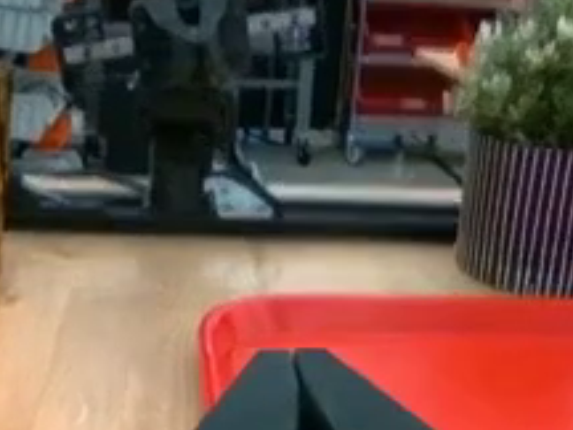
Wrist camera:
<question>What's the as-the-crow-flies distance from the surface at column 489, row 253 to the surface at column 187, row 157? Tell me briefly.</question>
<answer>They're about 26.5 cm apart.</answer>
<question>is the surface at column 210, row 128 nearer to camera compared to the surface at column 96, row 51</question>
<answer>No.</answer>
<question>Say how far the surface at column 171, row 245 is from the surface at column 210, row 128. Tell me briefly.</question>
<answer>Looks like 10.6 cm.</answer>
